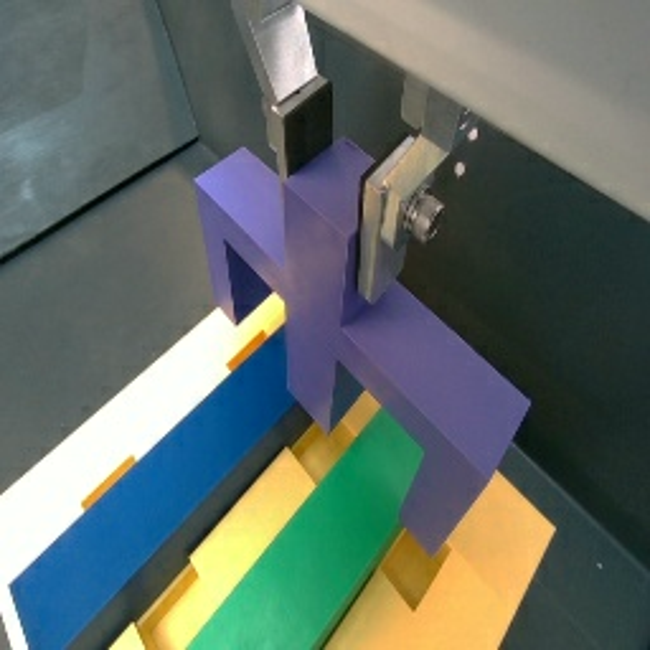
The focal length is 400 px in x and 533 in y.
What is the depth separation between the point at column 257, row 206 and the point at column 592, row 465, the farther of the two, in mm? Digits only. 75
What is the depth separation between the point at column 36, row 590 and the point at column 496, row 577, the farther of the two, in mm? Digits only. 26
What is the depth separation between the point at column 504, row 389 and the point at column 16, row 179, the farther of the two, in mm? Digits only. 253
